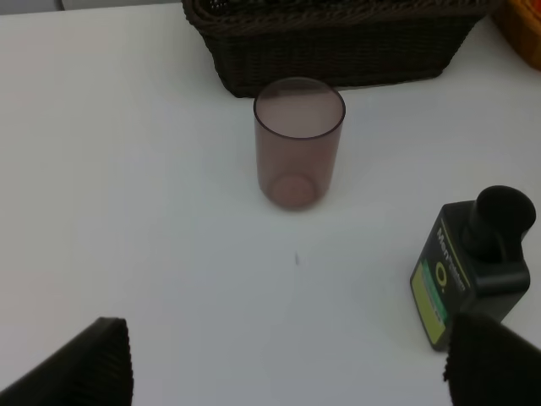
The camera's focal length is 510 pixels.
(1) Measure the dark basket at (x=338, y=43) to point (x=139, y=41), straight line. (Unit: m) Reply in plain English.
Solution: About 0.236 meters.
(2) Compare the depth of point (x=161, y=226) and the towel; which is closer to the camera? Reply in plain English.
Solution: I can't spot any towel.
